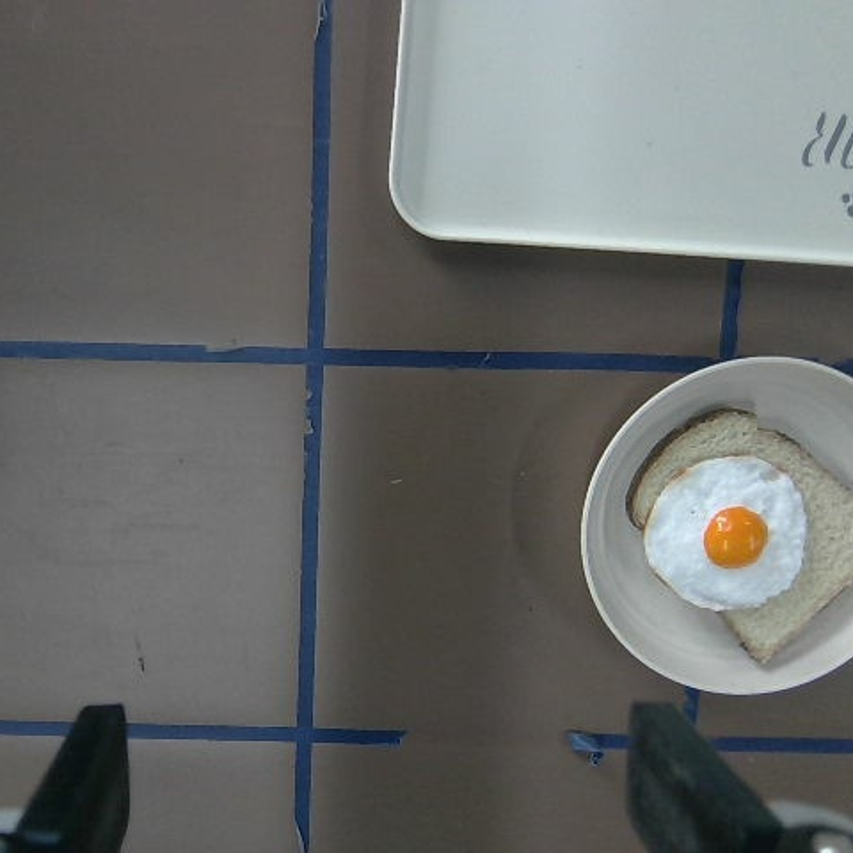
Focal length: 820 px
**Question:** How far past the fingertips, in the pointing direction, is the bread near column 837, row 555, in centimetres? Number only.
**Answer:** 31.5

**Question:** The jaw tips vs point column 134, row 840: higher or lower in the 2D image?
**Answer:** higher

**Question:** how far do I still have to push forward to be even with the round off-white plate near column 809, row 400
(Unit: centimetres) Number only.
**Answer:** 32.0

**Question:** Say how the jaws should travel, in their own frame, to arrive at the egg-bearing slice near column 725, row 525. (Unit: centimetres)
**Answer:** 22.1 right; 3.1 down; 30.4 forward

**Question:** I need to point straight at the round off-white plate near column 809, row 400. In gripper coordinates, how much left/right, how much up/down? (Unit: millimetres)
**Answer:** 273 right; 39 up

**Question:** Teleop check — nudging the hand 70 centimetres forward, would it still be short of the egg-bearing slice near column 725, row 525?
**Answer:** no

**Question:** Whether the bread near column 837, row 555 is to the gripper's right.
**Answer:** yes

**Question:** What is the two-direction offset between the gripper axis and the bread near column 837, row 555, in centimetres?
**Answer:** 29.3 right; 5.1 down

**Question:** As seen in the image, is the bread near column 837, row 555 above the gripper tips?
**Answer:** yes

